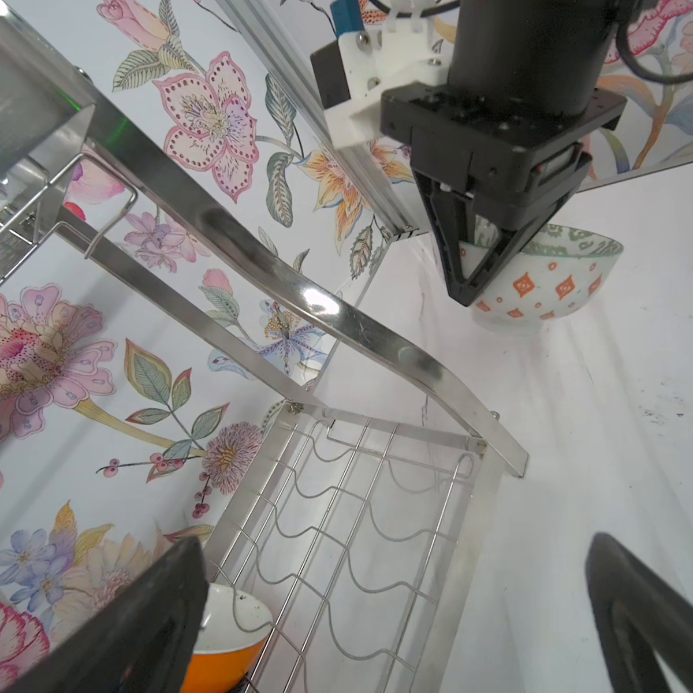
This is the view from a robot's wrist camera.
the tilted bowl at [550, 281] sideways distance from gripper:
right by 3 in
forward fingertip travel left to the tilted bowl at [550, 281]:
5 in
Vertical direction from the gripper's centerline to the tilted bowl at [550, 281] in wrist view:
up
